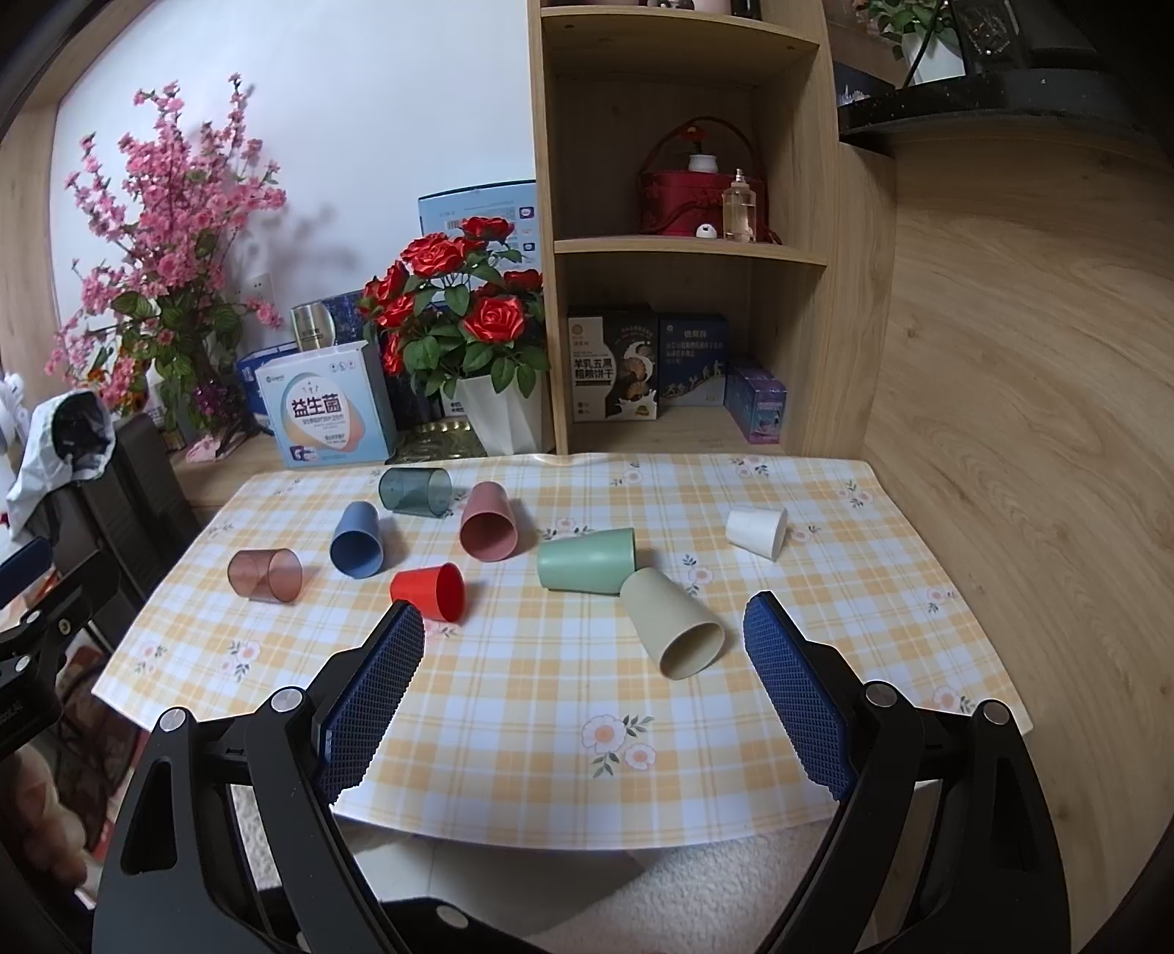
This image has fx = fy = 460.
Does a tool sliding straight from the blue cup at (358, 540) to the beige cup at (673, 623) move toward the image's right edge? yes
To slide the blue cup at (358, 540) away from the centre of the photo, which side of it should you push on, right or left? right
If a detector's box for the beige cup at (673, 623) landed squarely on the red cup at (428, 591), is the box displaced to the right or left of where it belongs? left
